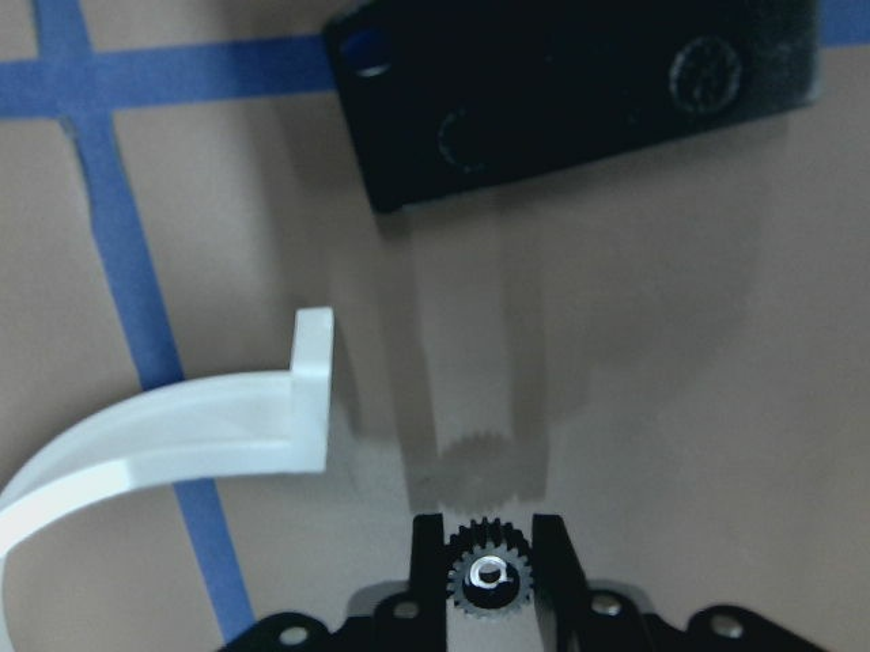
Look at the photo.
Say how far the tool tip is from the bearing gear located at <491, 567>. 0.8 centimetres in a straight line.
